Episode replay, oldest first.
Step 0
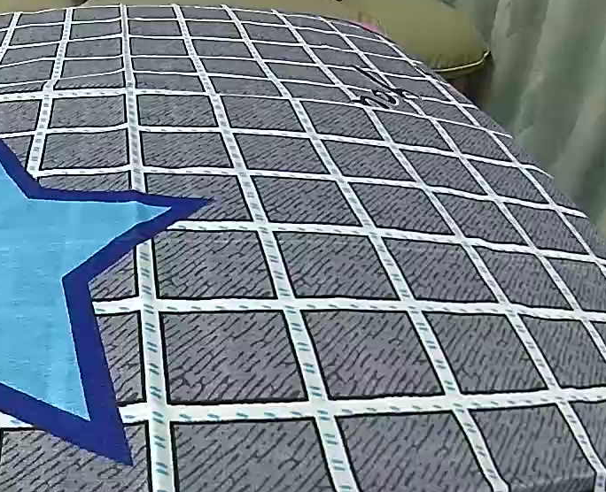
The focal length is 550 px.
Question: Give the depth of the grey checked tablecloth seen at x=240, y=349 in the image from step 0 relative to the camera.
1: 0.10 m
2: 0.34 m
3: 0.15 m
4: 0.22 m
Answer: 3

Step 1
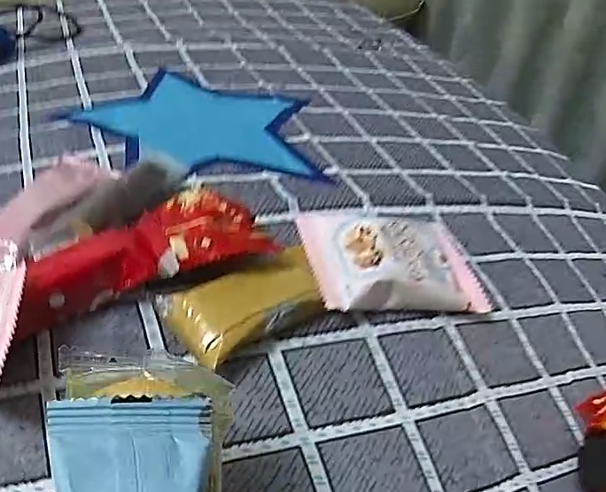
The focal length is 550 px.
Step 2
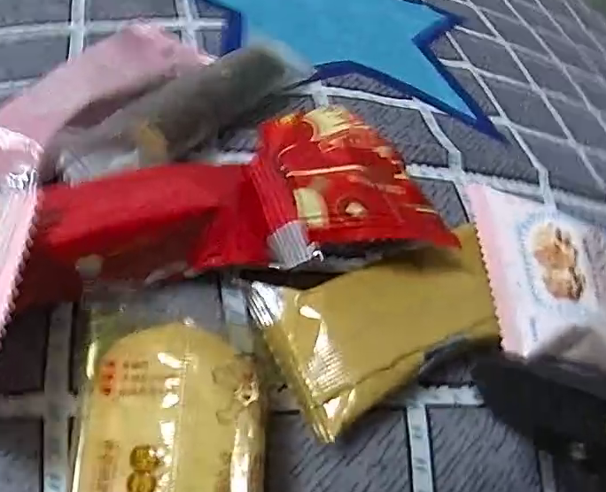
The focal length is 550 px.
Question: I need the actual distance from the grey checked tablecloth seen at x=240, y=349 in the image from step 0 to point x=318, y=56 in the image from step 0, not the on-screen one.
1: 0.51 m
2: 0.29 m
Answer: 2

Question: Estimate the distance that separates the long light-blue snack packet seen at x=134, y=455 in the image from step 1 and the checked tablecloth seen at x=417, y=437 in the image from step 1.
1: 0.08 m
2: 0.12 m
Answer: 2

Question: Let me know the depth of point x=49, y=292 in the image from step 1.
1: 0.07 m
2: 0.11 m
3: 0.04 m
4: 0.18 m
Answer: 4

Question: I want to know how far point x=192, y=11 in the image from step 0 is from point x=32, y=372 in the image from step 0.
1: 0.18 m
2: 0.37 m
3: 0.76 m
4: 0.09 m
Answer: 2

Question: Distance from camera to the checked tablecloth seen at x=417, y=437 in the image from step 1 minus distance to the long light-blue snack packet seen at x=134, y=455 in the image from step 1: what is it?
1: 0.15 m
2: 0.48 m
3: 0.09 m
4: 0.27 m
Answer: 3

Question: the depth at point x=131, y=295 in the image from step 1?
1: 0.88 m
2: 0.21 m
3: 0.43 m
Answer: 2

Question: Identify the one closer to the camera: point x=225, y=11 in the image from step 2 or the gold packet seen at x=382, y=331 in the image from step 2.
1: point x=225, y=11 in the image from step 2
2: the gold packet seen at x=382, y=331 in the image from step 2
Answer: 2

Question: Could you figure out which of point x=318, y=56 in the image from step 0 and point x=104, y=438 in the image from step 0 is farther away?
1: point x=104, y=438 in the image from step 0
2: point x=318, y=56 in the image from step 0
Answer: 2

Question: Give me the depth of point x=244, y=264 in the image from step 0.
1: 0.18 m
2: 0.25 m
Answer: 1

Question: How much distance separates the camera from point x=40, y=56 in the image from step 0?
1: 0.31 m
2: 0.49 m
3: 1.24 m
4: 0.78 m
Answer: 1

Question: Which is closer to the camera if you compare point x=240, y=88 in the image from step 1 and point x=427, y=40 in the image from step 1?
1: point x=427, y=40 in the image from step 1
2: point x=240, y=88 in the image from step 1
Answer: 2

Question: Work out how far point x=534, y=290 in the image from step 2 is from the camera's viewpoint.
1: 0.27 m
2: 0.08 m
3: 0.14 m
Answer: 3

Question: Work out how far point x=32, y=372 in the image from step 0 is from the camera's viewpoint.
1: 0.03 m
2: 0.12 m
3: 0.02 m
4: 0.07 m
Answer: 2

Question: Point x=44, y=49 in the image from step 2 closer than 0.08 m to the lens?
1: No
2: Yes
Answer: 1

